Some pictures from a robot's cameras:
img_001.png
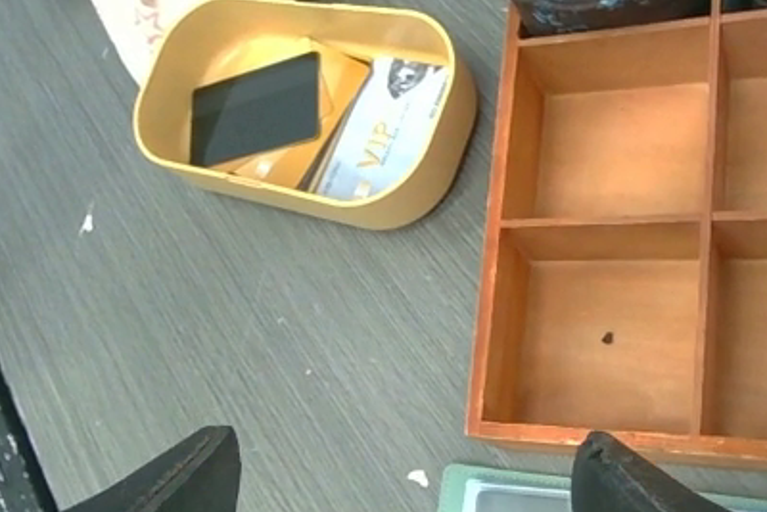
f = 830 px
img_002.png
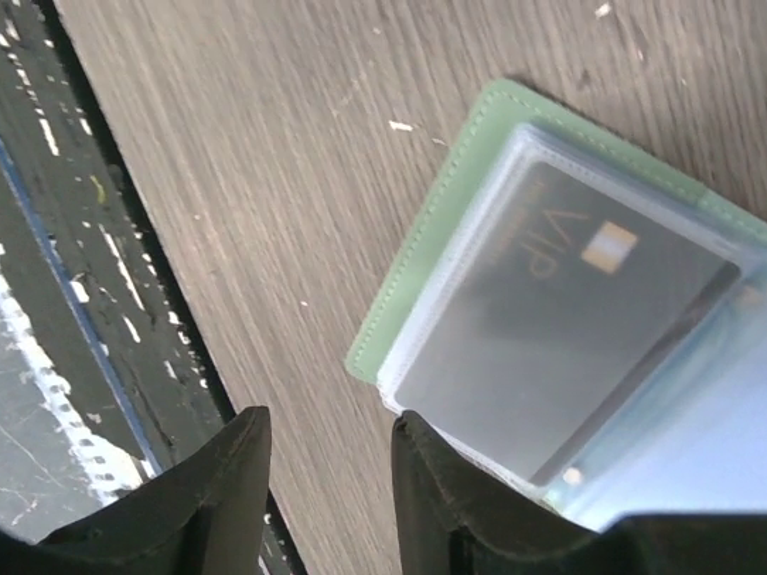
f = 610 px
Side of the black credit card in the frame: right.
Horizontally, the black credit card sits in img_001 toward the left.
